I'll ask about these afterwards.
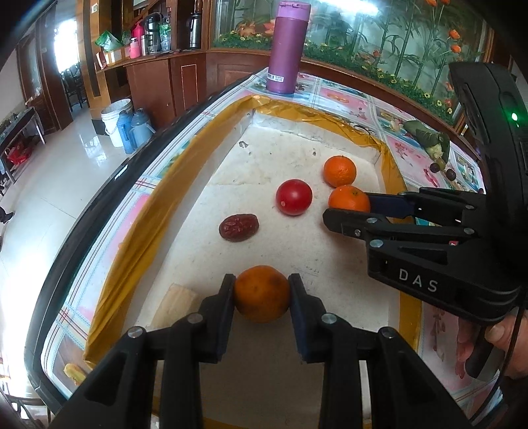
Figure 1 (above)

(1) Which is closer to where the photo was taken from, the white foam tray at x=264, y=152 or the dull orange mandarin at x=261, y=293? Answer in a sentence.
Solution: I'd say the dull orange mandarin.
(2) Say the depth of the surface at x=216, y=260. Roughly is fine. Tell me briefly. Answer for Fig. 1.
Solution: 0.14 m from the camera.
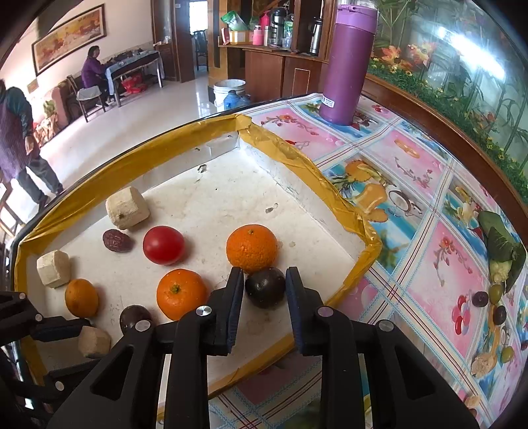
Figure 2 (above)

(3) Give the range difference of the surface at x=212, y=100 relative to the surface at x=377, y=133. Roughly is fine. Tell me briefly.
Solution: 1.71 m more distance.
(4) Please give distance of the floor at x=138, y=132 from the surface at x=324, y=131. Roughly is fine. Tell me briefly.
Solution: Looks like 2.15 m.
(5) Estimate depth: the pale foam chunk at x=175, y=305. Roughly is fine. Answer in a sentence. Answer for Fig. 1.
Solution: I'd estimate 0.09 m.
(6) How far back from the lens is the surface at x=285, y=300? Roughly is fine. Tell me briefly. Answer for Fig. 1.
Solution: Looks like 0.10 m.
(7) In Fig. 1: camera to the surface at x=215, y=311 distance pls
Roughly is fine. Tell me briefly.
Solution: 0.08 m or so.
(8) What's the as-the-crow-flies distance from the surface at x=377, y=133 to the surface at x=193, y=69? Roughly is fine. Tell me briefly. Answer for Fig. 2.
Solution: Approximately 3.77 m.
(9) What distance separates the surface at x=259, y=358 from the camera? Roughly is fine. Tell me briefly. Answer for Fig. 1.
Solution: 0.11 m.
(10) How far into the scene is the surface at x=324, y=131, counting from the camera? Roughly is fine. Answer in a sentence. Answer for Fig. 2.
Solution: The camera is 0.28 m from the surface at x=324, y=131.
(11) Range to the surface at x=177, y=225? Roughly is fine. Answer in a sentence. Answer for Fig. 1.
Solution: The depth is 0.15 m.
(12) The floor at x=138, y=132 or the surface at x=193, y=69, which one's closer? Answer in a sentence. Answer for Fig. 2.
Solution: The floor at x=138, y=132 is closer to the camera.
